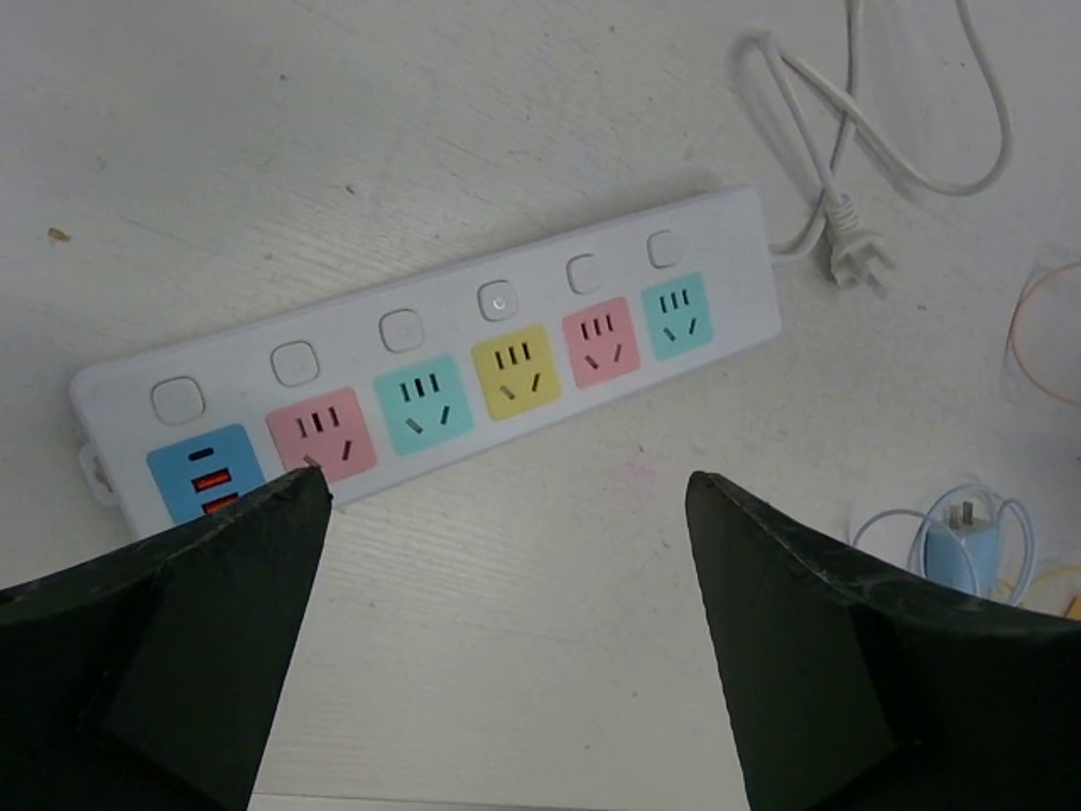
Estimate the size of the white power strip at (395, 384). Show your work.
True size ≈ 29.6 cm
Edges: (102, 466), (772, 279)
Size in pixels = √((772 - 102)² + (466 - 279)²) = 696 px
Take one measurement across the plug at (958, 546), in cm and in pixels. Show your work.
True size ≈ 4.8 cm
Edges: (925, 542), (1000, 552)
Size in pixels = √((1000 - 925)² + (552 - 542)²) = 76 px
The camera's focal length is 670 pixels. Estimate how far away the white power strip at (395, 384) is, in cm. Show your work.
Depth = focal length × true size / size in pixels = 670 × 29.6 / 696 = 28.5 cm
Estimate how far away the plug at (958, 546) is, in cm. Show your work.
Depth = focal length × true size / size in pixels = 670 × 4.8 / 76 = 42.3 cm
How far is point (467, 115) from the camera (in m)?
0.29
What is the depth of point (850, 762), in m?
0.07
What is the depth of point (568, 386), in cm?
29.0
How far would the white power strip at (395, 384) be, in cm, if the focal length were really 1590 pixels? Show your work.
Depth = focal length × true size / size in pixels = 1590 × 29.6 / 696 = 67.6 cm
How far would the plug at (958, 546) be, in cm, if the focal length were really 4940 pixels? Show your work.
Depth = focal length × true size / size in pixels = 4940 × 4.8 / 76 = 312.0 cm
